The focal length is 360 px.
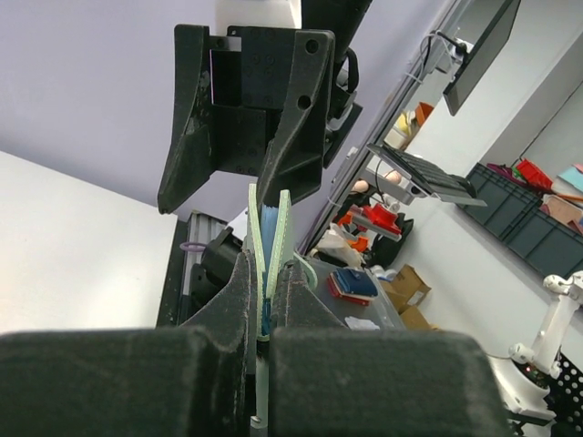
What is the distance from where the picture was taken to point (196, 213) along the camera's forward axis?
868mm

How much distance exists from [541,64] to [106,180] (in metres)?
2.98

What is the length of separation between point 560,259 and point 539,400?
1.49 metres

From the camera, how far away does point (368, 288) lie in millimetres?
899

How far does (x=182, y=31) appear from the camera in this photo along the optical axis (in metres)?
0.22

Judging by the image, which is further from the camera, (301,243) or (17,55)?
(301,243)

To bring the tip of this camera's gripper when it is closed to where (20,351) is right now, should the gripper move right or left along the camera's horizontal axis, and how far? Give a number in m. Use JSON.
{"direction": "left", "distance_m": 0.019}

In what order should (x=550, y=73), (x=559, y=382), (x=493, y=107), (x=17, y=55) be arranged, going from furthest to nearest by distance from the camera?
(x=493, y=107), (x=550, y=73), (x=559, y=382), (x=17, y=55)

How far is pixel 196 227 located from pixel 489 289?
7.164 ft

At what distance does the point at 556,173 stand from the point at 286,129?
295.6 centimetres

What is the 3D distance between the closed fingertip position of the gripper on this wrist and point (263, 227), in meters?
0.02

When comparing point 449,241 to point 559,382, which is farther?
point 449,241

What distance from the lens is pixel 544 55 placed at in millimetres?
2528

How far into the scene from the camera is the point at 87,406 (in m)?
0.03

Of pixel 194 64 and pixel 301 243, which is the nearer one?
pixel 194 64

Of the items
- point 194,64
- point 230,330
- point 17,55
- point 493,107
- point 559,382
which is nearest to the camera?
point 230,330

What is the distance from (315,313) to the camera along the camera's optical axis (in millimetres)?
87

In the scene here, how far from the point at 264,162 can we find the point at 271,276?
0.10 metres

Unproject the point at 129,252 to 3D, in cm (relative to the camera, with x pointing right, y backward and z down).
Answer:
(-29.6, -64.1, 5.4)

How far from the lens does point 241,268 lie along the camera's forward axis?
0.12 m

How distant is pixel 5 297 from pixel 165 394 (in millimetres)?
560

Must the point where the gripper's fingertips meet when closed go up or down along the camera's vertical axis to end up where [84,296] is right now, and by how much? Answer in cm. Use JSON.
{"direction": "down", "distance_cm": 8.8}

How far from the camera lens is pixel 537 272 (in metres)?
2.10

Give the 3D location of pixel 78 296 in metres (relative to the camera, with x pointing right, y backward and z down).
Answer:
(-0.311, -0.511, 0.106)

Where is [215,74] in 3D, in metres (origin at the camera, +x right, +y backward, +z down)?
(-0.055, -0.250, -0.105)

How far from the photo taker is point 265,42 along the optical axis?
22.7cm

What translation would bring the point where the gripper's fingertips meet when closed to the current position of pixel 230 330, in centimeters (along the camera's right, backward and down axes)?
(-0.7, 7.3, 0.4)
